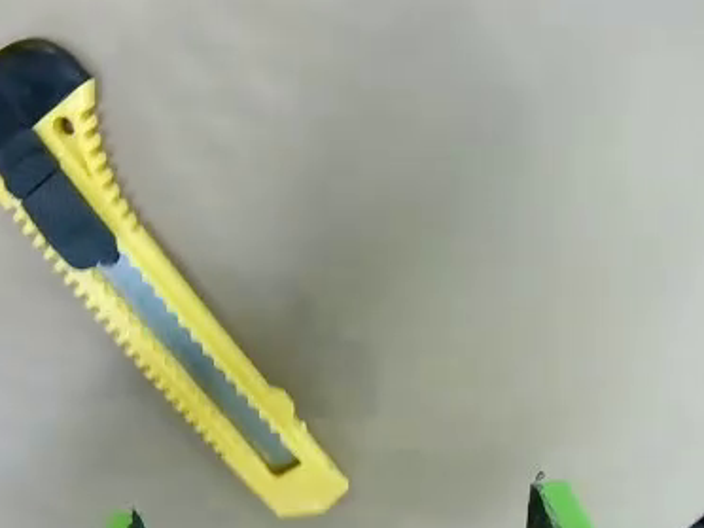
What's the camera's distance to the knife @ 139,284?
a: 307 millimeters
b: 44 millimeters
c: 161 millimeters
d: 84 millimeters
Answer:
c
please estimate depth for the spot at pixel 445,511
a: 97 millimeters
b: 67 millimeters
c: 198 millimeters
d: 138 millimeters
Answer:
c
Where along the depth axis is the spot at pixel 205,205, counting from the camera?
a: 567 millimeters
b: 87 millimeters
c: 162 millimeters
d: 303 millimeters
Answer:
c
Where along the depth axis is the spot at pixel 258,207, counting from the camera?
a: 86 millimeters
b: 163 millimeters
c: 45 millimeters
d: 310 millimeters
Answer:
b
Compute the norm of the vector from the knife @ 139,284 to the spot at pixel 345,173.
a: 57 millimeters
b: 15 millimeters
c: 30 millimeters
Answer:
a
Tell me how far it is between the spot at pixel 258,97 and the spot at pixel 445,511.
a: 132 millimeters
b: 68 millimeters
Answer:
a
what is distance of the spot at pixel 258,97 to the camera
a: 561 millimeters
b: 155 millimeters
c: 295 millimeters
Answer:
b
